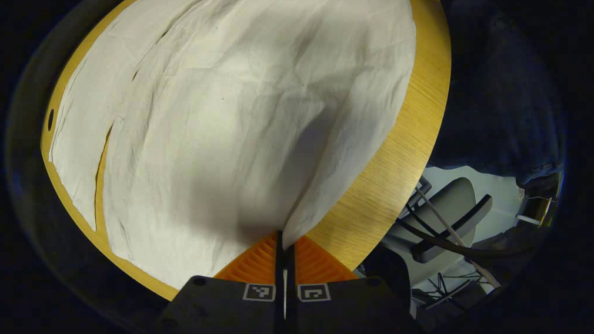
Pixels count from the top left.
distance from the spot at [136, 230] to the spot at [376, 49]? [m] around 0.298 m
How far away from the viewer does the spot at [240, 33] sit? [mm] around 111 mm
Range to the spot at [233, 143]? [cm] around 12.5 cm
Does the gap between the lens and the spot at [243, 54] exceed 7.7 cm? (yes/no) yes
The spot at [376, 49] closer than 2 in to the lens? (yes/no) no
